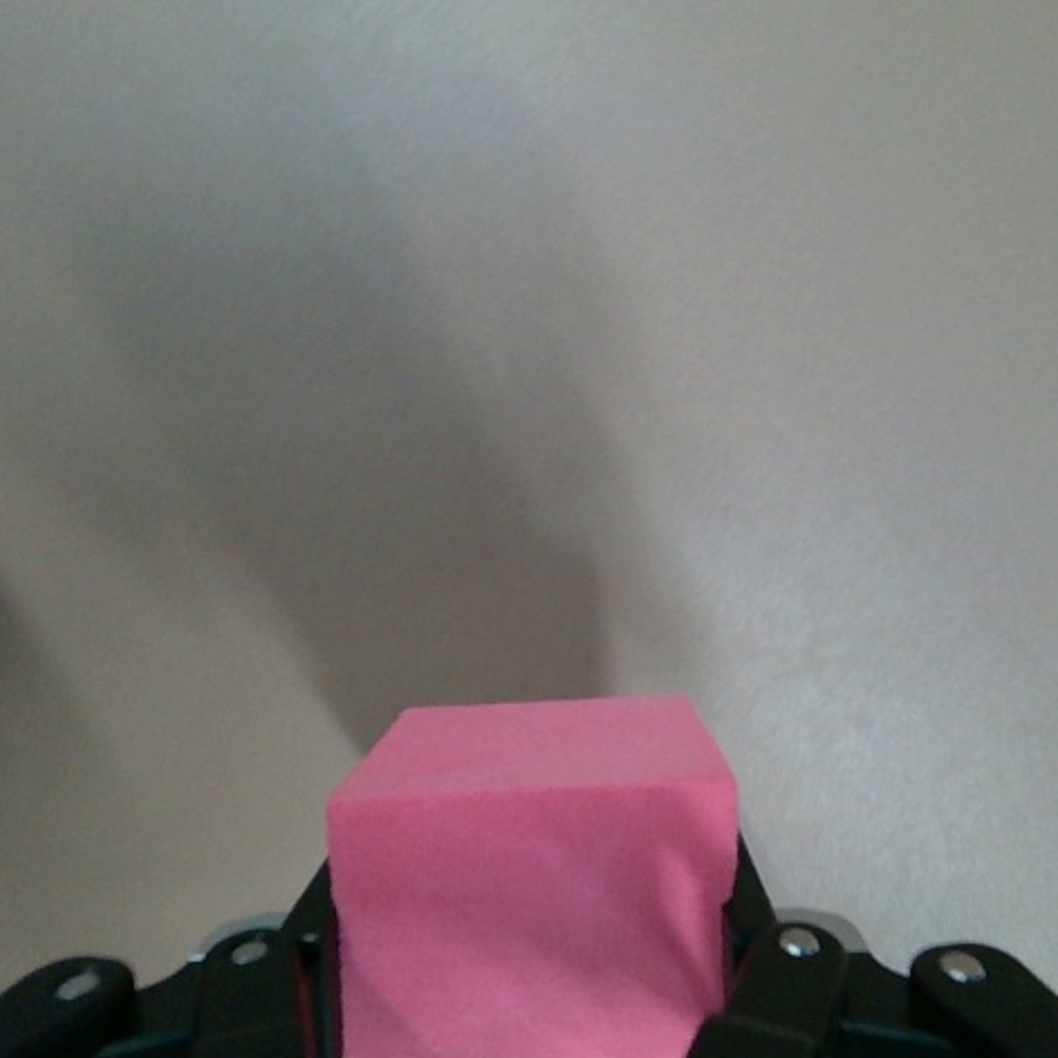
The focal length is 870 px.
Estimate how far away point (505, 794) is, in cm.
12.3
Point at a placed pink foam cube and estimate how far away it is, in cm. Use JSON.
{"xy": [534, 855], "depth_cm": 12.3}
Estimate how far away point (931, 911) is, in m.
0.235
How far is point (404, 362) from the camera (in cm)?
22.4
